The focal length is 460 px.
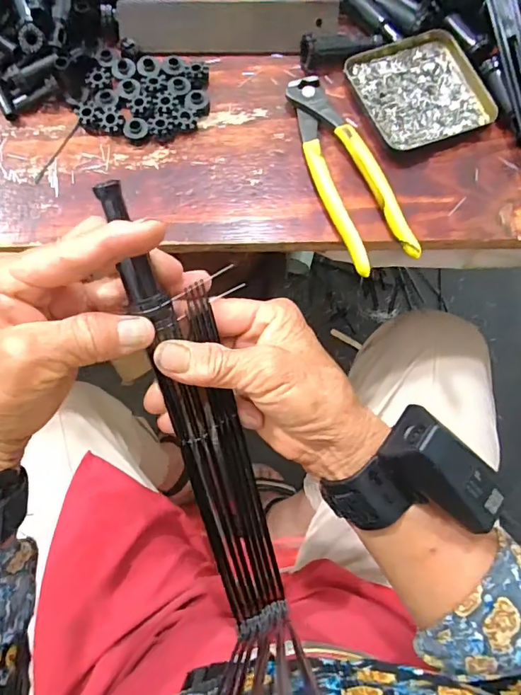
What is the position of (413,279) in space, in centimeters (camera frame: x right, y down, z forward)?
(36.2, -16.0, 108.9)

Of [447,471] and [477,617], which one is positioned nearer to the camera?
[447,471]

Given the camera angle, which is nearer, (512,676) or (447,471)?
(447,471)

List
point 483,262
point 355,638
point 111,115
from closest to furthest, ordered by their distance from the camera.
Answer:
1. point 355,638
2. point 111,115
3. point 483,262

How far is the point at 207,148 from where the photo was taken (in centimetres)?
36.0

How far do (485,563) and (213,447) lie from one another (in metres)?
0.163

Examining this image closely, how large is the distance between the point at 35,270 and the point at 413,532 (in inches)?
9.30

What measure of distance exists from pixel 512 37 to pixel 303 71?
0.158 meters

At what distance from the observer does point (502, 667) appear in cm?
24.2

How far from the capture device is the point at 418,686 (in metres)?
0.230

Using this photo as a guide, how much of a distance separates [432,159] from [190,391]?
10.37 inches

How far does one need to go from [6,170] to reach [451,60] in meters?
0.365

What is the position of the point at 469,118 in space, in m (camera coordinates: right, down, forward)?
(0.166, -0.181, 0.365)

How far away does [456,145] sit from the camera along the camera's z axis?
0.366 metres

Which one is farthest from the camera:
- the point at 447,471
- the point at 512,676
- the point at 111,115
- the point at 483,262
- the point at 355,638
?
the point at 483,262

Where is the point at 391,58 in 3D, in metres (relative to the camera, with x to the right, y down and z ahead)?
(0.107, -0.237, 0.378)

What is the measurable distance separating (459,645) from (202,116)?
1.303 ft

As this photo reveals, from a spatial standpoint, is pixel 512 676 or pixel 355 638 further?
pixel 355 638

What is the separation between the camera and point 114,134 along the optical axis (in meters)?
0.356

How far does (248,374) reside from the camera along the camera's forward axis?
23.9 centimetres

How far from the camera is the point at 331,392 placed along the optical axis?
0.248m

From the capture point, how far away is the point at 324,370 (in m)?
0.253

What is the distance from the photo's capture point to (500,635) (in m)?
0.243
